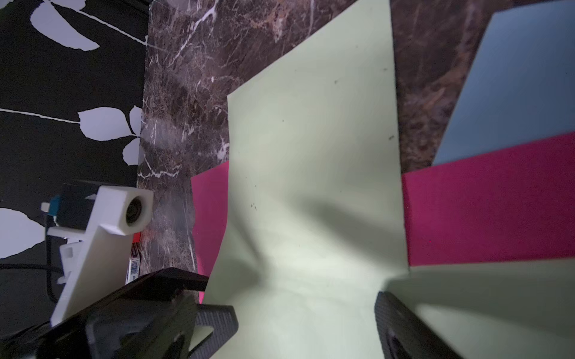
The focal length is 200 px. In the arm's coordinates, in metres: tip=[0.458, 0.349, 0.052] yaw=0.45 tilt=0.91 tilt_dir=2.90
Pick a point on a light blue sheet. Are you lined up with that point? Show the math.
Light blue sheet: at (516, 103)
Where the gripper would land, going straight down: (323, 281)
Gap right in the picture ≈ 0.077 m
Gap up in the picture ≈ 0.075 m
Picture right, in the arm's axes = (cos(yaw), sin(yaw)) = (cos(0.45), sin(0.45)) = (0.900, 0.435)
Picture up, in the arm's axes = (-sin(yaw), cos(yaw)) = (-0.435, 0.900)
Move = gap right * picture right + gap up * picture up = 0.077 * (0.900, 0.435) + 0.075 * (-0.435, 0.900) = (0.037, 0.101) m
Target = tip + move = (0.458, 0.349) + (0.037, 0.101) = (0.495, 0.450) m
Distance to move = sqrt(0.037^2 + 0.101^2) = 0.108 m
Lined up (within 0.02 m)? 0.108 >= 0.02, so no
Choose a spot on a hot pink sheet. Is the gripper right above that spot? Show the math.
Hot pink sheet: at (490, 207)
Where the gripper would land, going straight down: (323, 281)
Gap right in the picture ≈ 0.069 m
Gap up in the picture ≈ 0.042 m
Picture right, in the arm's axes = (cos(yaw), sin(yaw)) = (cos(0.45), sin(0.45)) = (0.900, 0.435)
Picture up, in the arm's axes = (-sin(yaw), cos(yaw)) = (-0.435, 0.900)
Move = gap right * picture right + gap up * picture up = 0.069 * (0.900, 0.435) + 0.042 * (-0.435, 0.900) = (0.044, 0.068) m
Target = tip + move = (0.458, 0.349) + (0.044, 0.068) = (0.502, 0.417) m
Distance to move = sqrt(0.044^2 + 0.068^2) = 0.081 m
Lined up (within 0.02 m)? 0.081 >= 0.02, so no
